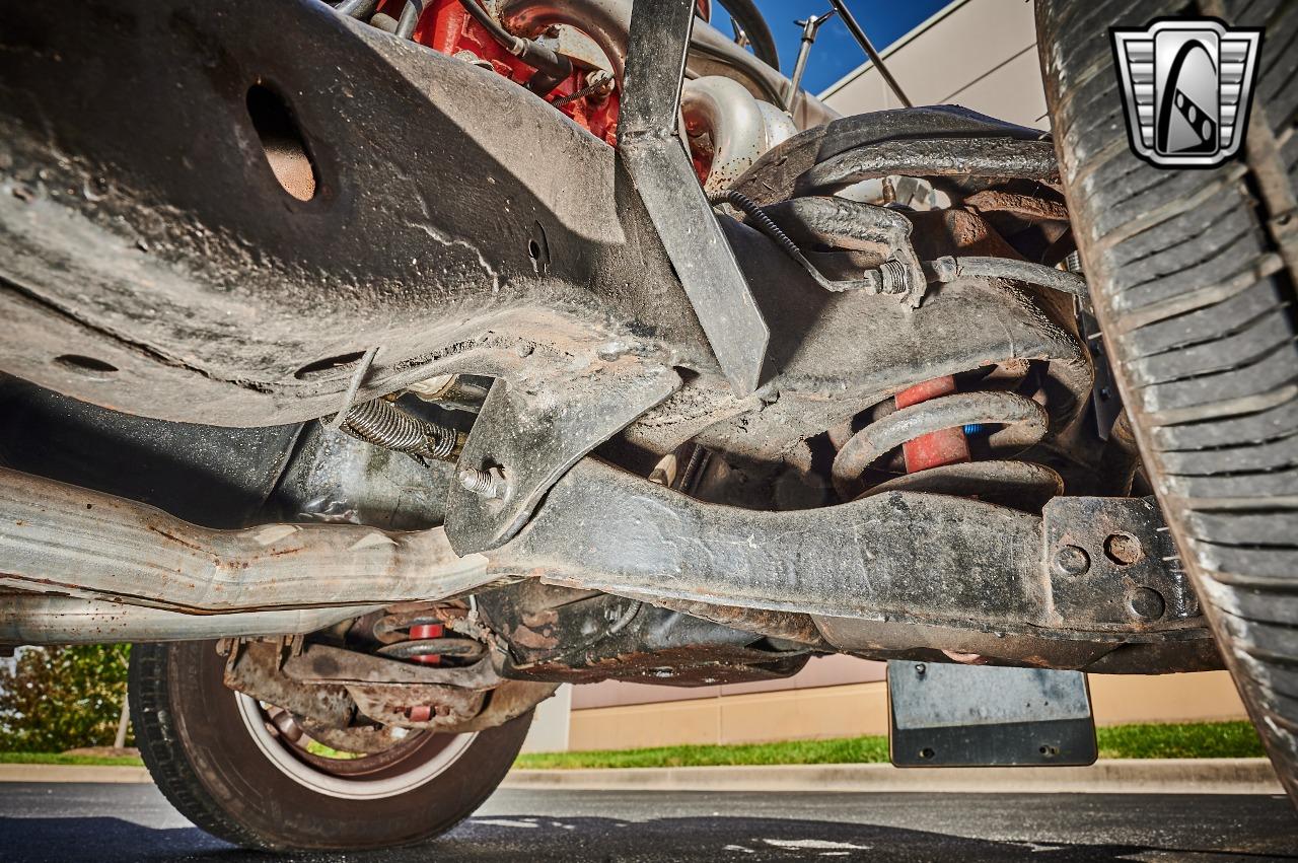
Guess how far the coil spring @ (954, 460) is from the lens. 586 millimetres
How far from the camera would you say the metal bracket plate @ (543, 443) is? 516 millimetres
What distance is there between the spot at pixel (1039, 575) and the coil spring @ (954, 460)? 102 millimetres
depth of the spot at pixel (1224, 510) 409 millimetres
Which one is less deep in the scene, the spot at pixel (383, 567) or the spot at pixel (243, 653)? the spot at pixel (383, 567)
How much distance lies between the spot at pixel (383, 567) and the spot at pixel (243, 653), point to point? 365 millimetres
